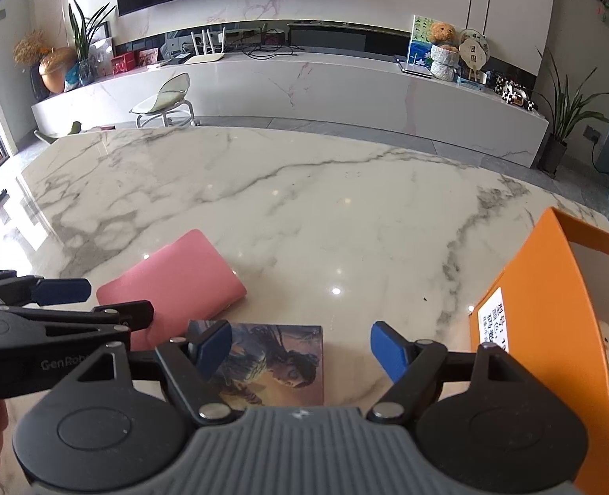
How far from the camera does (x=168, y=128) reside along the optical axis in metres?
0.43

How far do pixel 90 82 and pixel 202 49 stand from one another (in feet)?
2.76

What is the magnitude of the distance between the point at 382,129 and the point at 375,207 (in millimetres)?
1197

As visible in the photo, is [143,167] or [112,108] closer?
[143,167]

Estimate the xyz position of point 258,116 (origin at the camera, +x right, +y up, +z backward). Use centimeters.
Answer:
(-22.9, 65.9, -138.0)

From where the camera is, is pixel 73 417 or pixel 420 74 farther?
pixel 420 74

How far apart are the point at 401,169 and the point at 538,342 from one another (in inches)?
10.92

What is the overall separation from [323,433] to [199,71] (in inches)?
62.23

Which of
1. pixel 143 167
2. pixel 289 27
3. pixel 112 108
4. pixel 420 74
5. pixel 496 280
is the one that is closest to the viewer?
pixel 496 280

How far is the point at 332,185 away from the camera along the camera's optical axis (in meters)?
0.32

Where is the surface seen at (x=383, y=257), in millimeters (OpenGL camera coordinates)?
(68, -9, -249)

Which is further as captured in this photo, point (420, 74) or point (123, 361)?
point (420, 74)

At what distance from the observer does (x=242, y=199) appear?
0.30 meters

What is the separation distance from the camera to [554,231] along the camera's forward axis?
0.378 feet

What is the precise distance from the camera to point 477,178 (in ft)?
1.15

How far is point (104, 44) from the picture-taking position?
1.25m

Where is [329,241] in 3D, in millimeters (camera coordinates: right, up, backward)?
(22, 5, -259)

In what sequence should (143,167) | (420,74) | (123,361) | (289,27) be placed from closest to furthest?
1. (123,361)
2. (143,167)
3. (420,74)
4. (289,27)

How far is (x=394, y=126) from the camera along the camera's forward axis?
1.30m

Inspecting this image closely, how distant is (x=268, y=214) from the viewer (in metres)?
0.28

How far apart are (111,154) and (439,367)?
19.51 inches

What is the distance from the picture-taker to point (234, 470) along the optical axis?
0.04 metres

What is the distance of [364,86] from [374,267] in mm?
1222
